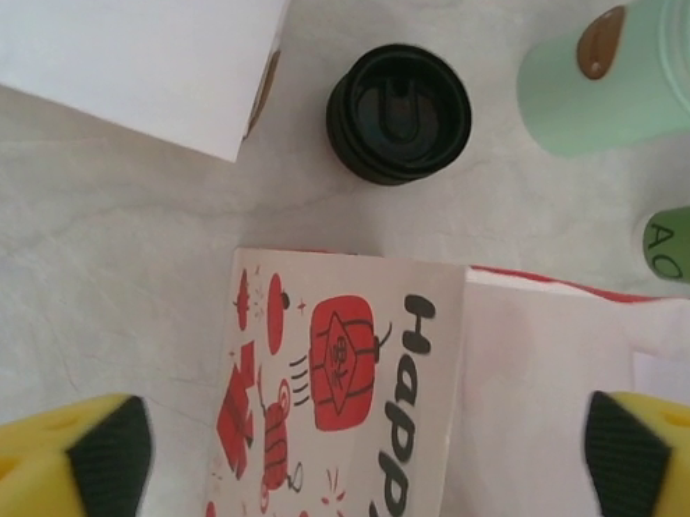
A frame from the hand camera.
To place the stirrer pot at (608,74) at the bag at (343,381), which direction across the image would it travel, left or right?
Left
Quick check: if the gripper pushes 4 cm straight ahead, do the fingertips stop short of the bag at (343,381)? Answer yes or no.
Yes
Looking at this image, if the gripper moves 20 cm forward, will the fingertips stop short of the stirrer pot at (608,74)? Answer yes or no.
Yes
